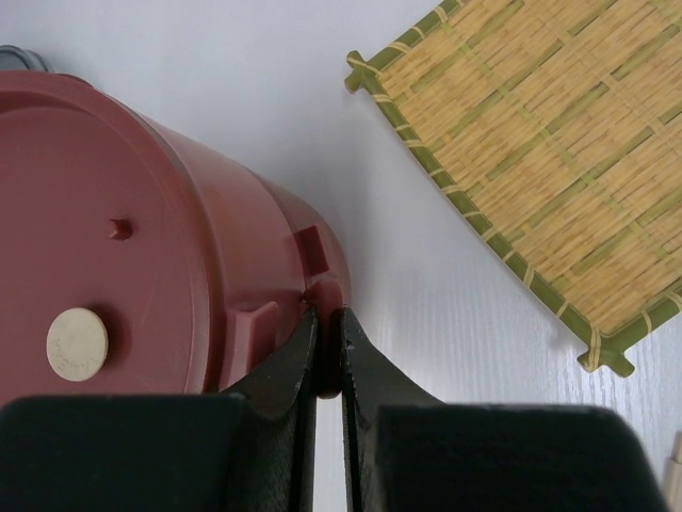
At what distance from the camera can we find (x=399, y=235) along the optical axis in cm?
25.8

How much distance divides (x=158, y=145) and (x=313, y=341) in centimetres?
6.6

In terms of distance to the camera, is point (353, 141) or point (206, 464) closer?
point (206, 464)

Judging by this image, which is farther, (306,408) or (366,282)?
(366,282)

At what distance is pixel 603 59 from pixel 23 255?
28.3cm

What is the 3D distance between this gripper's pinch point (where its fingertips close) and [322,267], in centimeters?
1.8

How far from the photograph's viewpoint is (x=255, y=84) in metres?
0.291

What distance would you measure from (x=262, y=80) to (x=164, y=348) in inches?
9.09

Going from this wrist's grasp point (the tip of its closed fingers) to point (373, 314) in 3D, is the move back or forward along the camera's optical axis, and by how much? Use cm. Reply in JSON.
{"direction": "forward", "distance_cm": 11.1}

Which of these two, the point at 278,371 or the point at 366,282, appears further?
the point at 366,282

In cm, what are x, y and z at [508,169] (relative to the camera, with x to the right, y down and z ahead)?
(9.5, -5.1, 23.6)

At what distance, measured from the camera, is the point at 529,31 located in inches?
9.30

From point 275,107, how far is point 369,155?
0.250ft

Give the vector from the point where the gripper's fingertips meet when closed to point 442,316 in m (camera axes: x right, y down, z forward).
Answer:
(0.064, 0.014, 0.100)

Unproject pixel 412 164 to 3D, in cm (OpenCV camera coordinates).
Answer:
(4.4, -5.8, 25.8)

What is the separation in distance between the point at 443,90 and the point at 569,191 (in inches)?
3.61

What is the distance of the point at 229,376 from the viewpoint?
0.338 feet

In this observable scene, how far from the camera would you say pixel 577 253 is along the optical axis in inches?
8.74

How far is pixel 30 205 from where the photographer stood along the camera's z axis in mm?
127

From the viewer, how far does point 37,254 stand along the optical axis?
0.417ft

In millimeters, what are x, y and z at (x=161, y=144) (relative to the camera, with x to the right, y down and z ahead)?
(-47, -30, 108)

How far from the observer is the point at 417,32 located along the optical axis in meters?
0.245

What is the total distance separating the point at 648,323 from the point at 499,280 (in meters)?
0.073

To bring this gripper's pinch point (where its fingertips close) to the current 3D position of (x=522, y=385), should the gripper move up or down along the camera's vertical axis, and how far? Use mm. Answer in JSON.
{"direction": "down", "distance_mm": 51}

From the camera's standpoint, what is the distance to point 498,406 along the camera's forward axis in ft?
0.113

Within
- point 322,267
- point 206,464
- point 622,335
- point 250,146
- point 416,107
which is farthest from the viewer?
point 250,146

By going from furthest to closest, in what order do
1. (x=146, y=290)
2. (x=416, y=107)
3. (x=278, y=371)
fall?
1. (x=416, y=107)
2. (x=146, y=290)
3. (x=278, y=371)
